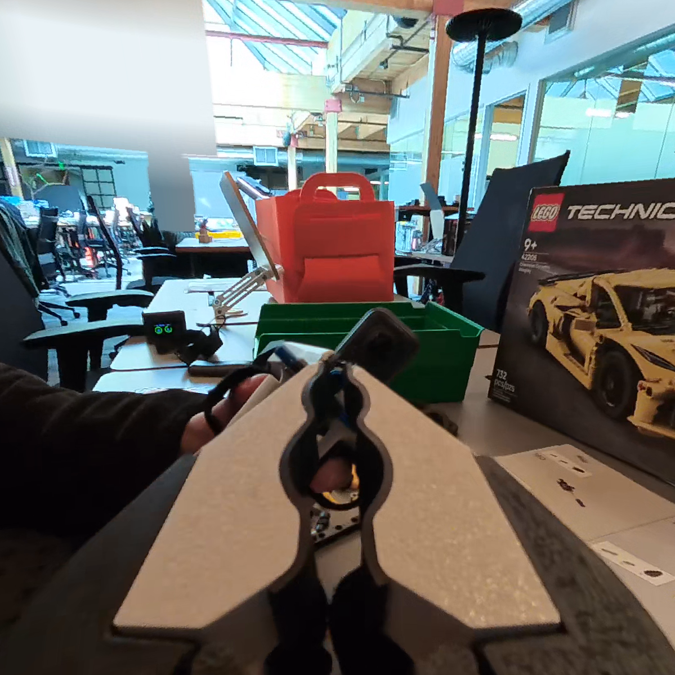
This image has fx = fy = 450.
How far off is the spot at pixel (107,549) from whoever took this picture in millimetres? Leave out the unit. 70
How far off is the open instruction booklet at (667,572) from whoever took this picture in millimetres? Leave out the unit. 273
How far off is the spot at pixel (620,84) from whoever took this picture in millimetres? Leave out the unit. 5091
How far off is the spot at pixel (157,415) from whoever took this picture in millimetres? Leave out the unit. 319
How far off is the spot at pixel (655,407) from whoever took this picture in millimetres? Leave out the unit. 418
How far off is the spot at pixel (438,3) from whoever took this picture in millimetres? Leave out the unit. 5174
